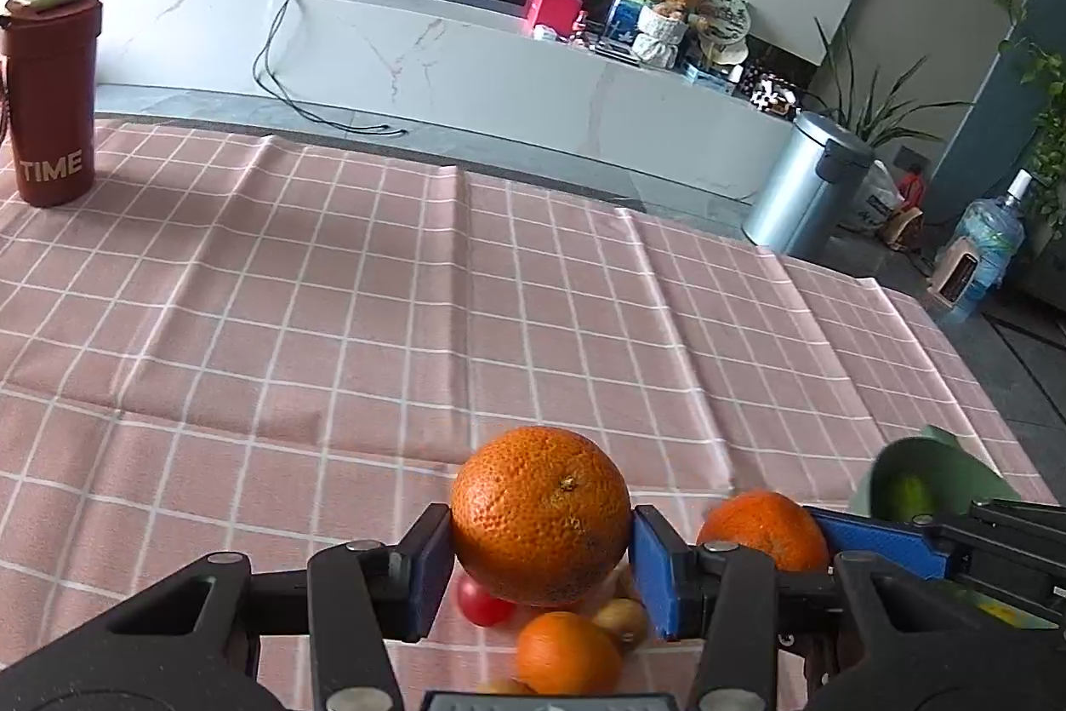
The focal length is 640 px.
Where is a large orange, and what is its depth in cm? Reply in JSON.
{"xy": [537, 505], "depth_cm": 13.2}
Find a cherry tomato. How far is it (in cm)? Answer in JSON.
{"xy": [485, 612], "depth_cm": 25.2}
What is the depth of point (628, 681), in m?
0.263
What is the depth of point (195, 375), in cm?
30.6
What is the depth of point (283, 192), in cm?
46.1
